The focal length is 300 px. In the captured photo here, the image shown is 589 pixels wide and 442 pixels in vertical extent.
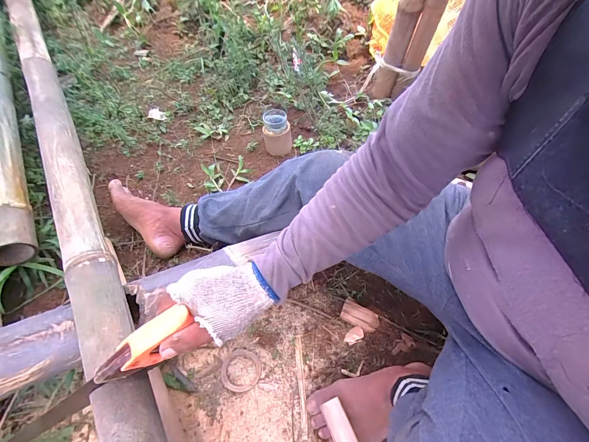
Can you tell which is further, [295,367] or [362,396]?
[295,367]

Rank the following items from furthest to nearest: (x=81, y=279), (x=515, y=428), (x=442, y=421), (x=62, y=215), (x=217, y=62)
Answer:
(x=217, y=62) > (x=62, y=215) > (x=81, y=279) > (x=442, y=421) > (x=515, y=428)

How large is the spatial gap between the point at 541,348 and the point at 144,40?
58.78 inches

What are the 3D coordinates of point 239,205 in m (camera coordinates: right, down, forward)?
(-0.112, -0.031, 0.610)

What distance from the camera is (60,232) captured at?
0.48 m

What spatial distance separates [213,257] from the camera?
53.7 cm

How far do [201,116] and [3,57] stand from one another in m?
0.54

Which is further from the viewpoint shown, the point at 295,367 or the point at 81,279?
the point at 295,367

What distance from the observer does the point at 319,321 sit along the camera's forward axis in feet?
1.94

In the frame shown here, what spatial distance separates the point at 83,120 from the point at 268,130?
0.56m

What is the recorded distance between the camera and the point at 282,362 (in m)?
0.55

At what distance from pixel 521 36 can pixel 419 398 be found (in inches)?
14.70

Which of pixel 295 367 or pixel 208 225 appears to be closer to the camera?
pixel 295 367

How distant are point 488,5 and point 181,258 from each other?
0.65 meters

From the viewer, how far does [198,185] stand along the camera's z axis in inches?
31.77

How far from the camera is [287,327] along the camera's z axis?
58.5 centimetres

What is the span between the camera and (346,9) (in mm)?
1133

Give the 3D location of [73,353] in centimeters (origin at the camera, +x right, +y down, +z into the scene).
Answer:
(-32.3, 19.4, 43.7)

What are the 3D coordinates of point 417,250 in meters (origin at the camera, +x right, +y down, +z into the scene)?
(0.184, 0.044, 0.448)

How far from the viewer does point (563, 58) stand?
0.17m

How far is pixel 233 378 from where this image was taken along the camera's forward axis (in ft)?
1.75

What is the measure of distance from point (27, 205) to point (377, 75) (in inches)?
39.30

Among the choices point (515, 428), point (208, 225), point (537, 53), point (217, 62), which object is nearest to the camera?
point (537, 53)
